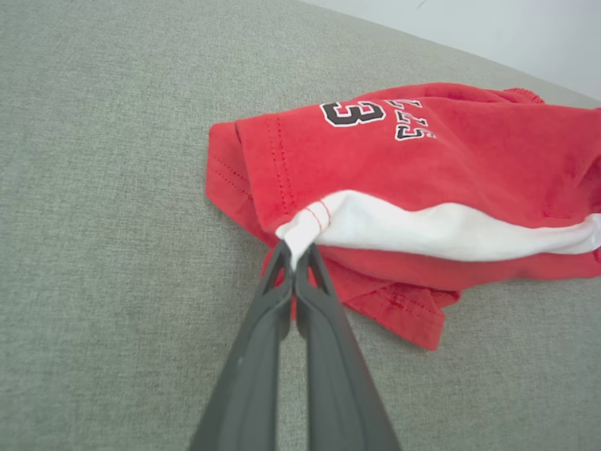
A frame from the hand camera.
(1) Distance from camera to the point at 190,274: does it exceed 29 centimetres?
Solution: nope
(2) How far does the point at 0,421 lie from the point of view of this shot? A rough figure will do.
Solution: about 10 centimetres
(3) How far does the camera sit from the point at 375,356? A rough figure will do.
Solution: about 14 centimetres
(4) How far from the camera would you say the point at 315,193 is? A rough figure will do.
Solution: about 12 centimetres
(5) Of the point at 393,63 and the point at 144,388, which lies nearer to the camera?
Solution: the point at 144,388
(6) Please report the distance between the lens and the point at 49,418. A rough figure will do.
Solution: about 10 centimetres
